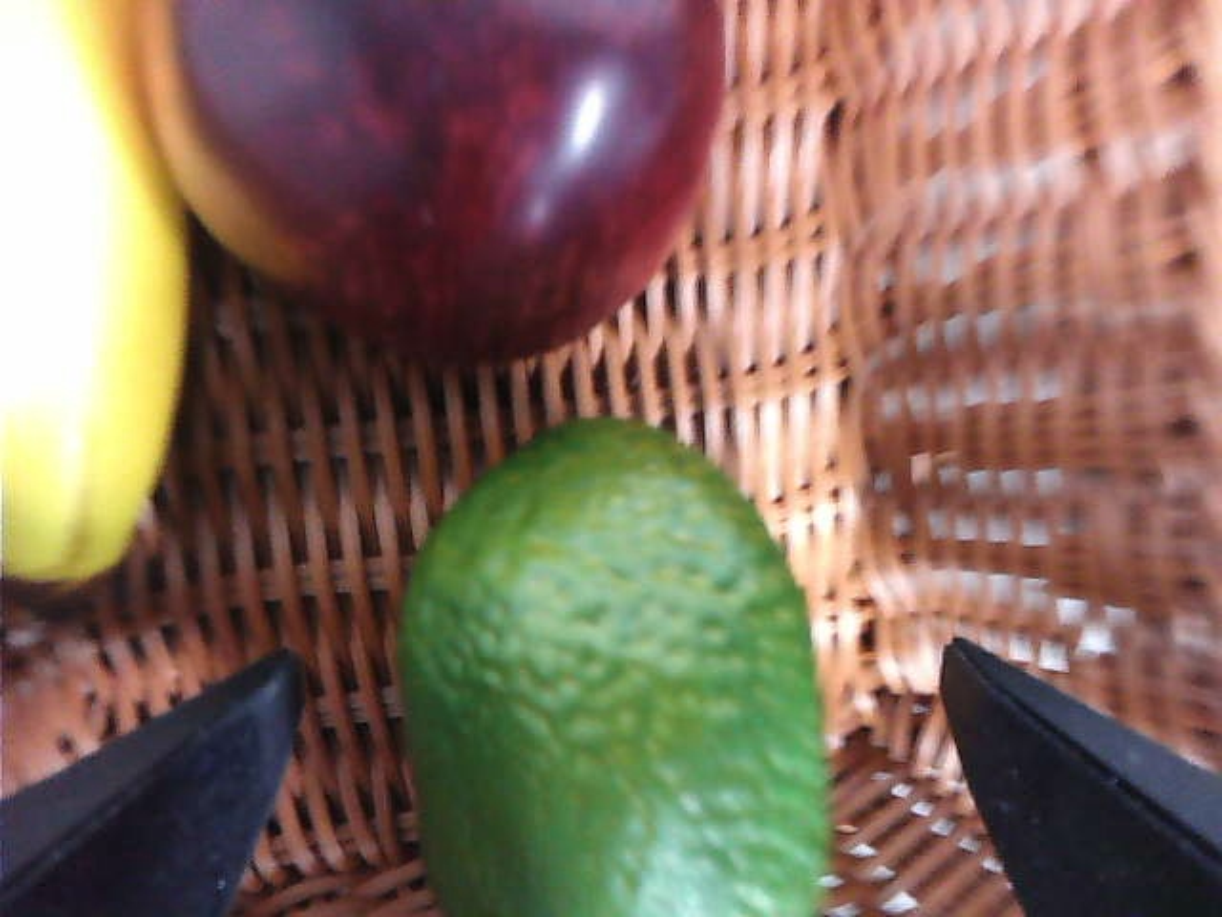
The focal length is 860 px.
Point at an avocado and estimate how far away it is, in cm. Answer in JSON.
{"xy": [611, 709], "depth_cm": 9.7}
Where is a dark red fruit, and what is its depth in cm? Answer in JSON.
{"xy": [442, 155], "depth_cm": 8.6}
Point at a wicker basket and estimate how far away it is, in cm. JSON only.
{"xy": [993, 344], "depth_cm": 12.7}
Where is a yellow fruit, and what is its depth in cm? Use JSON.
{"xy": [67, 287], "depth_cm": 10.1}
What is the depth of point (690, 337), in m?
0.150
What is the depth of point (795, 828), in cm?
10.5
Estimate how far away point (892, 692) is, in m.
0.161
